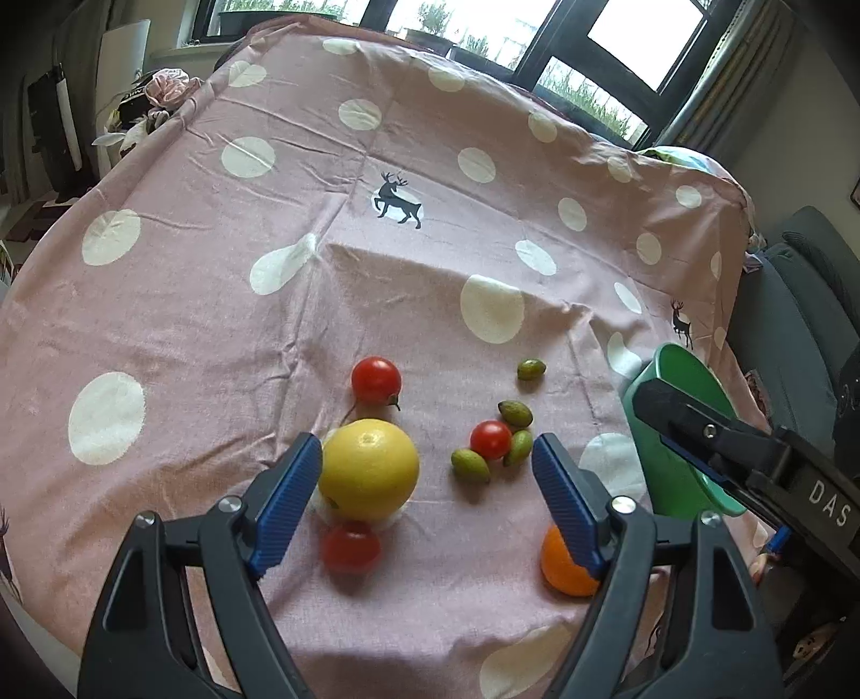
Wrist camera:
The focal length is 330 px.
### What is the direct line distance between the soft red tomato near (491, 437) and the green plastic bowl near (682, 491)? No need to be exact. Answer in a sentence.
That's roughly 17 cm.

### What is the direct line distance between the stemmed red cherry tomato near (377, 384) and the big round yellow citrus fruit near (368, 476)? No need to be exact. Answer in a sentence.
That's roughly 7 cm.

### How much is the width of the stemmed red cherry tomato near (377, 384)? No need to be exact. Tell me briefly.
Probably around 3 cm.

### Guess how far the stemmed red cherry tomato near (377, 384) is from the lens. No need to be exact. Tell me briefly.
Depth: 20 cm.

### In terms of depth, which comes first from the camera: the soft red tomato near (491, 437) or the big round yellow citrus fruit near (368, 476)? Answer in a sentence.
That would be the big round yellow citrus fruit.

